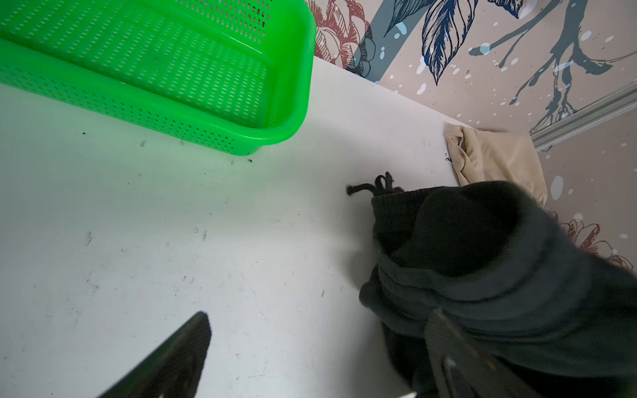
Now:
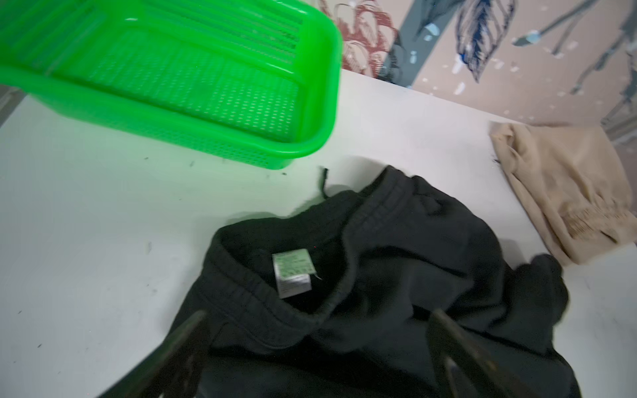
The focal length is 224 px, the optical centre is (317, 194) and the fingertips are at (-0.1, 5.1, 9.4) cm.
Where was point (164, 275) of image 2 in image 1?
[109, 268]
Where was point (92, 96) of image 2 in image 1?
[6, 49]
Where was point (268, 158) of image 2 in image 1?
[234, 143]
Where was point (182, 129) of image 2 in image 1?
[132, 103]
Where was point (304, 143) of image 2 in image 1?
[273, 129]
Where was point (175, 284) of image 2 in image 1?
[122, 278]
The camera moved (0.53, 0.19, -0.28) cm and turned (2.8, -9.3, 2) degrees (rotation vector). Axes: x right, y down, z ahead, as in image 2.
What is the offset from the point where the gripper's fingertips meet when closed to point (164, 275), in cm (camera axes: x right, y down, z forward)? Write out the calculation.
In image 1: (109, 268)
Lens distortion: small
Corrected for the turn = (109, 268) rotated by (-2.8, 9.3, -2) degrees = (168, 276)
Shift in x = 168 - 164 = 4 px, too small to triangulate
Depth ≈ 23.9 cm
Right of the camera ≈ -16.3 cm
Down from the camera ≈ 8.1 cm
From the fingertips = (right, down, depth) - fingertips = (-16.3, 8.1, 23.9) - (-0.1, 5.1, 9.4) = (-16.2, 3.0, 14.5) cm
Would closing now pinch that exact spot? no
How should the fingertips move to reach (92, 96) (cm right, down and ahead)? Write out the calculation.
In image 1: (6, 49)
Lens distortion: small
Corrected for the turn = (6, 49) rotated by (-2.8, 9.3, -2) degrees = (96, 95)
Shift in x = 96 - 92 = 4 px, too small to triangulate
Depth ≈ 19.8 cm
Right of the camera ≈ -19.9 cm
Down from the camera ≈ -8.1 cm
From the fingertips = (right, down, depth) - fingertips = (-19.9, -8.1, 19.8) - (-0.1, 5.1, 9.4) = (-19.8, -13.2, 10.4) cm
Would closing now pinch that exact spot? no
